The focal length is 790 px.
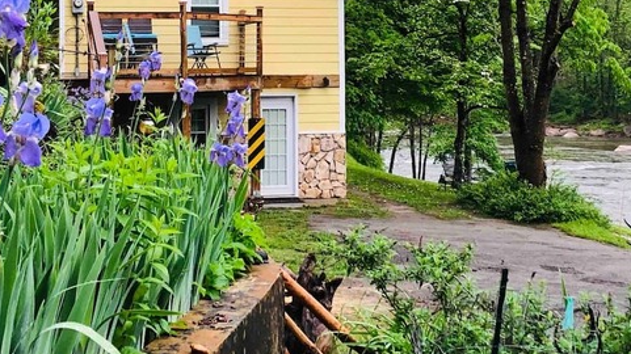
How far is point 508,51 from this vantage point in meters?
14.6

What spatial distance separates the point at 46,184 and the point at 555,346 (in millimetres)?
2181

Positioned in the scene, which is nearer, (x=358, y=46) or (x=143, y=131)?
(x=143, y=131)

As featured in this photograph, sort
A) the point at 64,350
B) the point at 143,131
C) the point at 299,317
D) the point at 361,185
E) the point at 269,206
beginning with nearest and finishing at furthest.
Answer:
the point at 64,350 → the point at 143,131 → the point at 299,317 → the point at 269,206 → the point at 361,185

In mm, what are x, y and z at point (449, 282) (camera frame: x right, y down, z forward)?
(645, 508, 3838)

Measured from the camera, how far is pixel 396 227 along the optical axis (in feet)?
39.3

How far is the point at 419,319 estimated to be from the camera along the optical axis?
3.76 metres

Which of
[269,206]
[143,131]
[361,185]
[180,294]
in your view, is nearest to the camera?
[180,294]

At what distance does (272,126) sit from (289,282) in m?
10.2

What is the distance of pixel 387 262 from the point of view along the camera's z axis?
4176 millimetres

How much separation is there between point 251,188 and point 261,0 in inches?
158

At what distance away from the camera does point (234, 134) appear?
3179mm

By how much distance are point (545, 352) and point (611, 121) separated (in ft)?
144

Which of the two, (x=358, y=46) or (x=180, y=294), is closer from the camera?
(x=180, y=294)

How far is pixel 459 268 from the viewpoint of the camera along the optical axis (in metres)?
3.87

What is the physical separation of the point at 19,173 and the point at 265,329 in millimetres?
1052

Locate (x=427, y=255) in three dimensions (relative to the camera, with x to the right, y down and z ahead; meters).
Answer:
(0.55, 0.39, 3.95)

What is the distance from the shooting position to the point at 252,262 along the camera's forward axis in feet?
10.5

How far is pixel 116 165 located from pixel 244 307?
636 millimetres

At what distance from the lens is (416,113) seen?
776 inches

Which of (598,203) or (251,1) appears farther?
(598,203)

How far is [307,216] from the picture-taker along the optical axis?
12.4m

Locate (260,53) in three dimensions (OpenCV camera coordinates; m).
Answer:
(-0.90, -2.02, 12.73)
